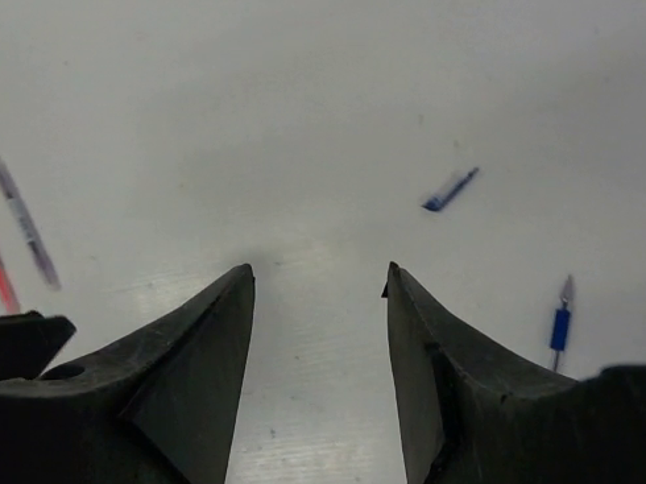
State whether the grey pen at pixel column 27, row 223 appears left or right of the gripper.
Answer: Left.
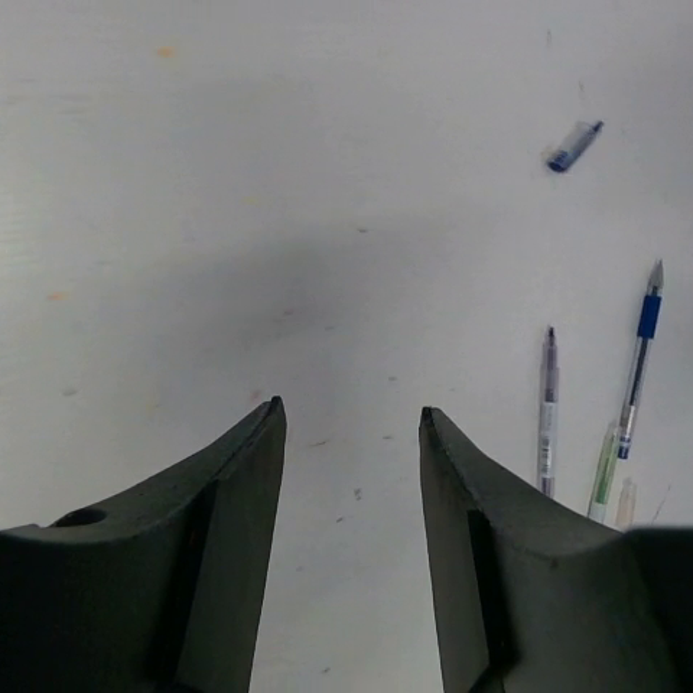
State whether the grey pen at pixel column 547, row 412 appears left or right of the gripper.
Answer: Right.
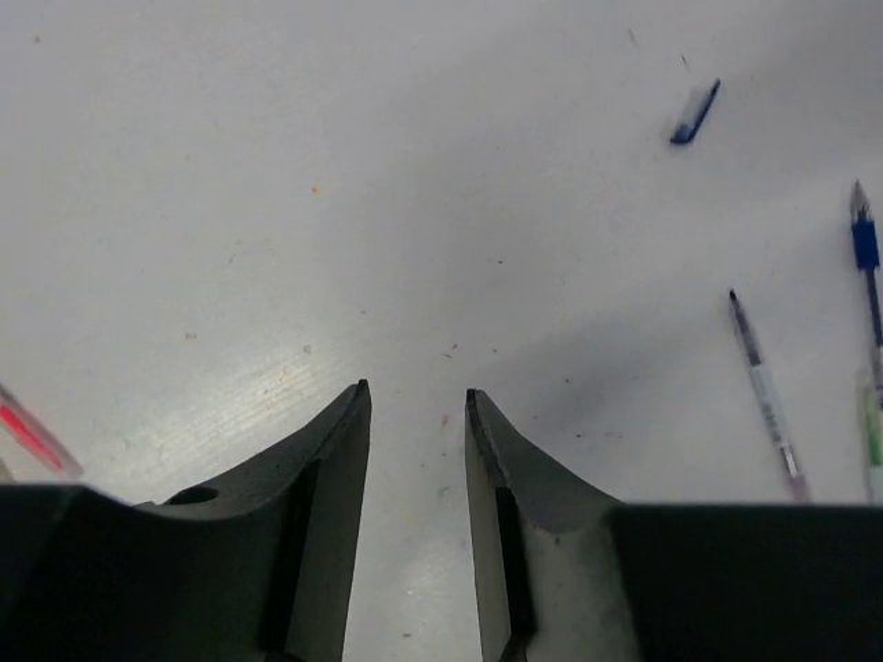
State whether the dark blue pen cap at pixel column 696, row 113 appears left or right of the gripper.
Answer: Right.
